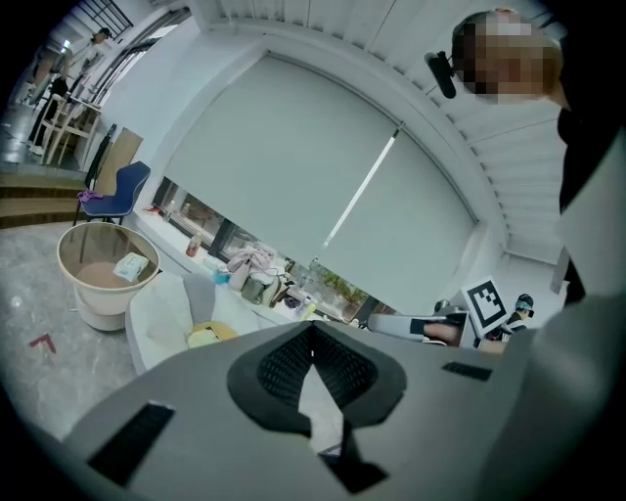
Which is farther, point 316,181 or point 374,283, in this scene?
point 374,283

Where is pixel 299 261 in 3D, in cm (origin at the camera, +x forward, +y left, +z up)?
(128.3, 12.0, -10.3)

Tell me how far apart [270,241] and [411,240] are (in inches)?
55.05

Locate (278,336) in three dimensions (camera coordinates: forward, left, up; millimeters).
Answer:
(84, 22, -54)

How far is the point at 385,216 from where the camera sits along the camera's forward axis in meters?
1.311

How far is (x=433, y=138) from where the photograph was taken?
3.541 ft

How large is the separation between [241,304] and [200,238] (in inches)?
25.02

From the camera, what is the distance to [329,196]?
4.006ft

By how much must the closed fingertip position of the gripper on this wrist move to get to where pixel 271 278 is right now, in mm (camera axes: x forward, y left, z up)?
(968, 325, -161)

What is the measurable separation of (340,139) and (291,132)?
0.442m

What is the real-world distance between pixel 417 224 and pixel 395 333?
1613 millimetres

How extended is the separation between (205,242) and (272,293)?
2.857 ft

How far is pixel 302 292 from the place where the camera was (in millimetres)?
1720

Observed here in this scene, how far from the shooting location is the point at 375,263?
1.371 metres

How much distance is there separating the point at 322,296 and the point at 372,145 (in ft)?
5.798

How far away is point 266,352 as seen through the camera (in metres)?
0.064

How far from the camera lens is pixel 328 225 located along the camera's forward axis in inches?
49.61

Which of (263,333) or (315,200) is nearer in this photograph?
(263,333)

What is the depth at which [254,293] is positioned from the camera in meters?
0.992

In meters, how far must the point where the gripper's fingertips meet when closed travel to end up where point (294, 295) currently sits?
1.484

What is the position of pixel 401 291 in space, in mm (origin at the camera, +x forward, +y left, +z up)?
(1464, -972, -456)

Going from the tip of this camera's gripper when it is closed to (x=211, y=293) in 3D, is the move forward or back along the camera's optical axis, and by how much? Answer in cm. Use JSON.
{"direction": "forward", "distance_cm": 79.4}

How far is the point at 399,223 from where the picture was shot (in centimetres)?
133.8

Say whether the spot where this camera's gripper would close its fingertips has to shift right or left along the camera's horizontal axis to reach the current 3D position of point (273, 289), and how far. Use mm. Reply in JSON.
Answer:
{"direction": "left", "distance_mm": 313}

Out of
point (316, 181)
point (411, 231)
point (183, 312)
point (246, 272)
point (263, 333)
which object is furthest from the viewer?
point (411, 231)

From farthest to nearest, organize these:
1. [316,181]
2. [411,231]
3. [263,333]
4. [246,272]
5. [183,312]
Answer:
1. [411,231]
2. [316,181]
3. [246,272]
4. [183,312]
5. [263,333]

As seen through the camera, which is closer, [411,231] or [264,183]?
[264,183]
